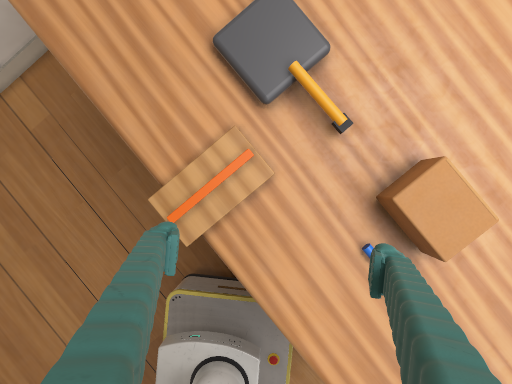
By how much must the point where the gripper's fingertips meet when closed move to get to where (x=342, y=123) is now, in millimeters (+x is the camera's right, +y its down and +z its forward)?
(162, -206, 297)

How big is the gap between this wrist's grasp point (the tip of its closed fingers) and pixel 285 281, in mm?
383

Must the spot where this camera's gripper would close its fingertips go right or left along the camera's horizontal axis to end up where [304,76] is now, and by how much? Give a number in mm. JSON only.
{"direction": "right", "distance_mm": 82}

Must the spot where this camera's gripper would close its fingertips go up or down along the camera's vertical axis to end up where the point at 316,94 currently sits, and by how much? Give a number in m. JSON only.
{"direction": "up", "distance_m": 0.264}

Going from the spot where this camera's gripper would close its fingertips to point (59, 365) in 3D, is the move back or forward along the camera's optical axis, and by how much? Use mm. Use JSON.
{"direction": "back", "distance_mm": 218}

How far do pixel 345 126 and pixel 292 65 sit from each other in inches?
6.52

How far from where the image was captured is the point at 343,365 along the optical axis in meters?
0.647

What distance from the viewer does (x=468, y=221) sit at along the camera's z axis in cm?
54.0

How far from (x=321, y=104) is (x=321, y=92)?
2.4 cm

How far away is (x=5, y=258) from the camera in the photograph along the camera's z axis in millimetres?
1460

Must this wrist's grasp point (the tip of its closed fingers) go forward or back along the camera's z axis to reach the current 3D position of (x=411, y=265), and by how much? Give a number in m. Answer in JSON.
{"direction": "back", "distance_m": 0.062}

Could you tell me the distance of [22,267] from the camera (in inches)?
57.36

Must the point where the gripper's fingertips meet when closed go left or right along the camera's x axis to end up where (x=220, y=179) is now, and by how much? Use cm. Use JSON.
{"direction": "left", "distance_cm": 9.5}

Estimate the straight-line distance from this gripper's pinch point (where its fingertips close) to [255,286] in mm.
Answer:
389

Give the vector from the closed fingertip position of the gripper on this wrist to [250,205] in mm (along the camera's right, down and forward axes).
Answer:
(-29, -34, 354)

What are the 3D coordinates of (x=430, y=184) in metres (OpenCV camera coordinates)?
(0.329, -0.014, 0.542)

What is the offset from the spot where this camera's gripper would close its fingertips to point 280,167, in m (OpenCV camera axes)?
(0.038, -0.120, 0.349)

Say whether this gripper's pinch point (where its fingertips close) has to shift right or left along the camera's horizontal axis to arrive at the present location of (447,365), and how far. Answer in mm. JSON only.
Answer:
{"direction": "right", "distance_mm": 47}

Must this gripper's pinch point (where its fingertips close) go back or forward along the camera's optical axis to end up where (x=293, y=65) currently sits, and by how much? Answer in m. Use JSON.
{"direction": "forward", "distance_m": 0.292}
